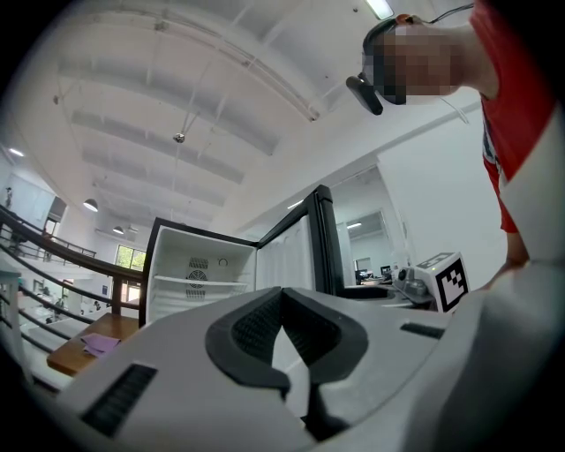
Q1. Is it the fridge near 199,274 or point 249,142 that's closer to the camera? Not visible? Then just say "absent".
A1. Of the fridge near 199,274 and point 249,142, the lower depth value goes to the fridge near 199,274.

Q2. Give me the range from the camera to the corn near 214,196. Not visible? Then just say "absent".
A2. absent

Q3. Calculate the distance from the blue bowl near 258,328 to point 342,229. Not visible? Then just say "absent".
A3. absent

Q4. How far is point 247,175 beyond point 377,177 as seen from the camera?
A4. Taking point 377,177 as the reference, point 247,175 is farther away by 0.71 metres.

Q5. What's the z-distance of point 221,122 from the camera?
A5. Relative to the camera, point 221,122 sits at a depth of 2.08 metres.

